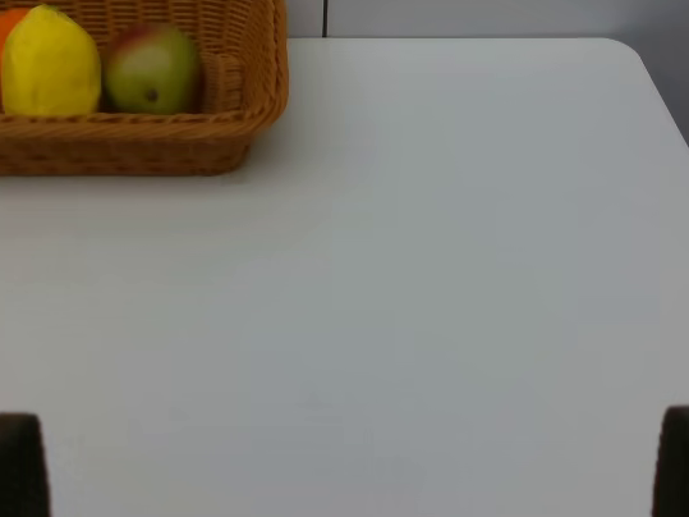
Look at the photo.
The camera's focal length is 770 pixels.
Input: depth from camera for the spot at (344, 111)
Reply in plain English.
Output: Looks like 611 millimetres.
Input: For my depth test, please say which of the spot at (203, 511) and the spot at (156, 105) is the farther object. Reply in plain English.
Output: It's the spot at (156, 105).
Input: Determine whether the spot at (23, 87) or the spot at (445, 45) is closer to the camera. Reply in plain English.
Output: Going with the spot at (23, 87).
